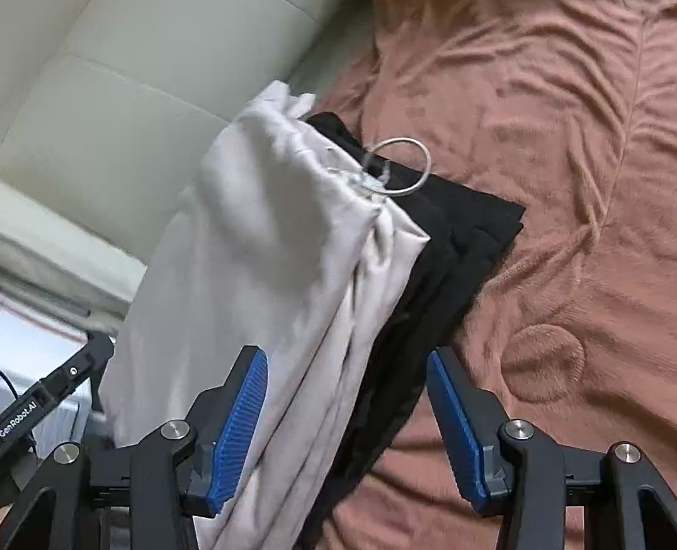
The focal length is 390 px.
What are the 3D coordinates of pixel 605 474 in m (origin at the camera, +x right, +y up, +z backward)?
(0.060, -0.047, -0.066)

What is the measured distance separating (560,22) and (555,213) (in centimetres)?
27.5

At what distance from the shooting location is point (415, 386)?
326 millimetres

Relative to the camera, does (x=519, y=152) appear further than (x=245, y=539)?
Yes

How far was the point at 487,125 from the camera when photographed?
0.394 meters

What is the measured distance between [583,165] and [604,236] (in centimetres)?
7.8

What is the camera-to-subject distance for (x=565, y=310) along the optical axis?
27.2 cm

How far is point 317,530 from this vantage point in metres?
0.311

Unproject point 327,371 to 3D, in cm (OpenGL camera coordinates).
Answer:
(-0.8, -6.8, -27.3)

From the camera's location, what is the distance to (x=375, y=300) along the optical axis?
29.4cm

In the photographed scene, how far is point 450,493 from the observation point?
0.269 meters

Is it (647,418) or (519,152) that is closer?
(647,418)

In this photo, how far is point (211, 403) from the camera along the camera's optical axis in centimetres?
9.5

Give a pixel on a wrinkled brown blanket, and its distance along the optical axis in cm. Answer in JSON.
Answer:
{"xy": [635, 84], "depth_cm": 28.7}

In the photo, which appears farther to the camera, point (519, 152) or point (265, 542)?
point (519, 152)

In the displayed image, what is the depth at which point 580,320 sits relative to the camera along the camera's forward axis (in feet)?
0.859

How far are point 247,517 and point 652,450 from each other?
288 millimetres

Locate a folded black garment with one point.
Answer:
[465,223]

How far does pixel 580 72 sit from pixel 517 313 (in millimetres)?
286
